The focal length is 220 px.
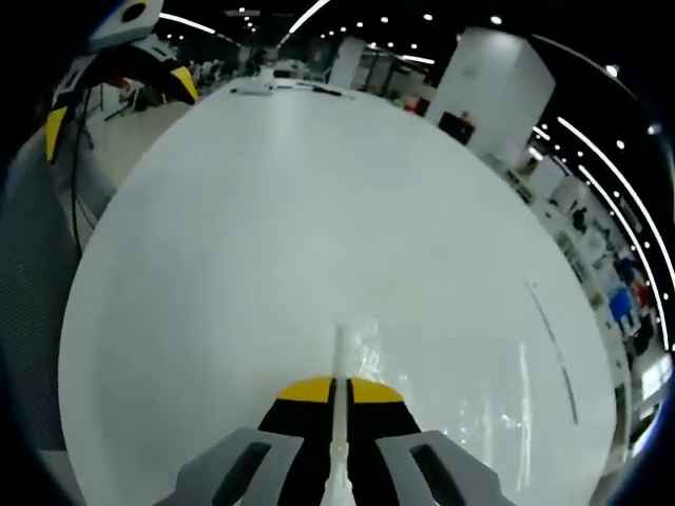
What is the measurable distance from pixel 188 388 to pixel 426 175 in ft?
1.526

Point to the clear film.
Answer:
[422,358]

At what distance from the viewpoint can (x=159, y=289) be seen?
0.124m

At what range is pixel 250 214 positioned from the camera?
192mm

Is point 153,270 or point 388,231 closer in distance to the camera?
point 153,270

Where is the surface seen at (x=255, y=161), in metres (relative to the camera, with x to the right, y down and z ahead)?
(-0.107, -0.140, 0.252)

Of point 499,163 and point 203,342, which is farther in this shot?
point 499,163

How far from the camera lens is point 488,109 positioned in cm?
162.2

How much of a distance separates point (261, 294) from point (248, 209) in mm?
94

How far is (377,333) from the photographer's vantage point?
0.155 meters

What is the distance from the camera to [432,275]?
8.27 inches

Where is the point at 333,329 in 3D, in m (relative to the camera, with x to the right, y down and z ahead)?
(-0.003, 0.041, 0.148)

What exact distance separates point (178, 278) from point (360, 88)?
5.923 metres

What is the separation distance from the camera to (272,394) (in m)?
0.111

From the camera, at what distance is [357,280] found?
17.9 centimetres

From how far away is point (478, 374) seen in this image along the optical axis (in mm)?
153

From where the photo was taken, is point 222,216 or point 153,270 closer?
point 153,270

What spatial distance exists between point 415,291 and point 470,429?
13.4cm
